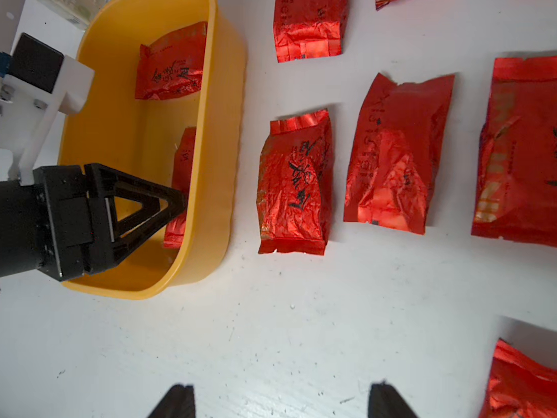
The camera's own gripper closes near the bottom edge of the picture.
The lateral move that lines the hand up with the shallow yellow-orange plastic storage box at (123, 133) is sixteen centimetres to the left.
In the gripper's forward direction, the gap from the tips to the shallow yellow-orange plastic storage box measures twenty-seven centimetres.
